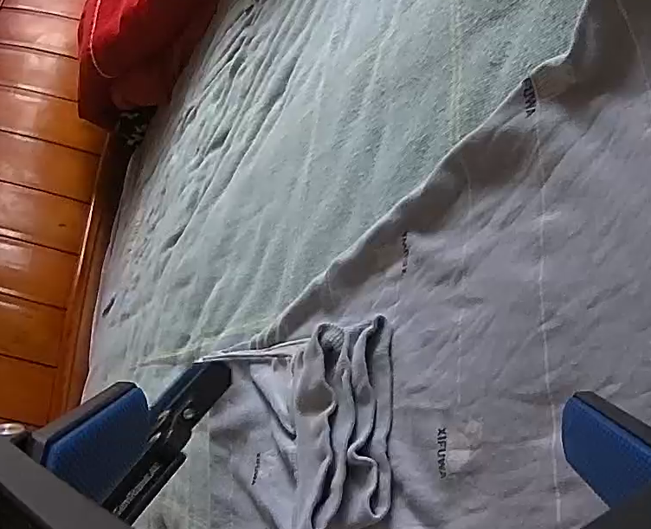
Of the point at (117, 148) and the point at (291, 28), the more remote from the camera is the point at (117, 148).
The distance from the camera to the point at (531, 49) is 24 centimetres.
Between the point at (303, 452) and the point at (401, 512), the object deeper in the scene is the point at (303, 452).
The point at (44, 290) is at a depth of 126 centimetres.
The point at (40, 278) appears at a camera distance of 126 centimetres.
